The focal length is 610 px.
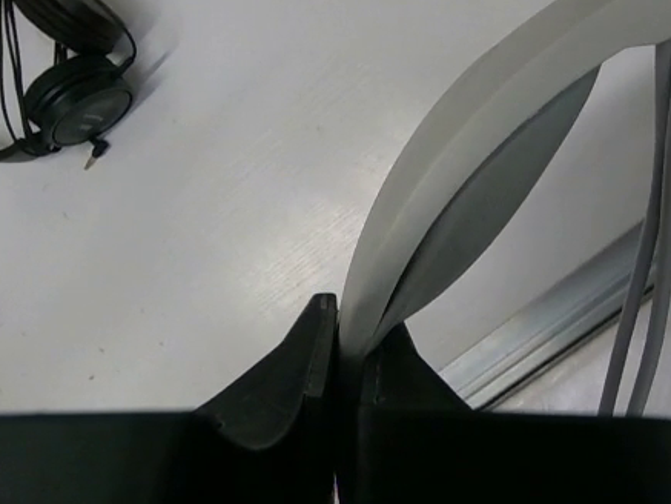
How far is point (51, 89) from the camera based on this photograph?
0.400 meters

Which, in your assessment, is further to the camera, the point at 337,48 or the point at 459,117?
the point at 337,48

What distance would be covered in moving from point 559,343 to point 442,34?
0.728 ft

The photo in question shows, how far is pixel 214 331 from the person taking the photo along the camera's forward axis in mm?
468

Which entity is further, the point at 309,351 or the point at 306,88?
the point at 306,88

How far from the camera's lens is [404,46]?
40.0 centimetres

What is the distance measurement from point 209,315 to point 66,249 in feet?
0.423

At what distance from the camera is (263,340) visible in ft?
1.505

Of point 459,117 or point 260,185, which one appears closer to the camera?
point 459,117

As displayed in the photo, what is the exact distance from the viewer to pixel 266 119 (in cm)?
43.3

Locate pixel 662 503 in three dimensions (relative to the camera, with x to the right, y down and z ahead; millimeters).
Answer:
(17, 13, 30)

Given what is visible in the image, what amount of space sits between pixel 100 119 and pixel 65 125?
0.100 feet

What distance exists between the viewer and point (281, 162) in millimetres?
434

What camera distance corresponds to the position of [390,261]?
0.099 meters

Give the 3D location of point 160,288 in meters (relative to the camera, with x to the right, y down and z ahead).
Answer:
(-0.134, 0.028, 0.475)

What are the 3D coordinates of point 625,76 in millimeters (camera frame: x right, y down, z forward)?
(183, -111, 365)

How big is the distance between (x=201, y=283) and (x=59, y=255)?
0.123m

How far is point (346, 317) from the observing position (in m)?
0.109

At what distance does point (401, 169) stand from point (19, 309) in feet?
1.617

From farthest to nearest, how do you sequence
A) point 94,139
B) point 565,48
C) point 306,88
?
1. point 94,139
2. point 306,88
3. point 565,48

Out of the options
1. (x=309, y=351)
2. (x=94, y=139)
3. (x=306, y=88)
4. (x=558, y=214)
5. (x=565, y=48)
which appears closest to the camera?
(x=565, y=48)

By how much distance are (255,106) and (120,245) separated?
15.3cm

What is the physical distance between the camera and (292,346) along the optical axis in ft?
0.354
